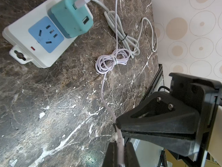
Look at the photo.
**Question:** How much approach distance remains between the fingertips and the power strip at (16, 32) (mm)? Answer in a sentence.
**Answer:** Moving straight along its axis, the tool tip reaches the level of the power strip at (16, 32) after 78 millimetres.

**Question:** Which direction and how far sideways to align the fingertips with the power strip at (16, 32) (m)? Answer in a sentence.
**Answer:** The lateral shift required before the jaws line up with the power strip at (16, 32) is 0.117 metres to the left.

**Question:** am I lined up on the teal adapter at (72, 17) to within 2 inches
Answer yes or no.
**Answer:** No

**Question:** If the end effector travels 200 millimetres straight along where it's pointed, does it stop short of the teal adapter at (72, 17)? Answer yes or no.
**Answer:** No

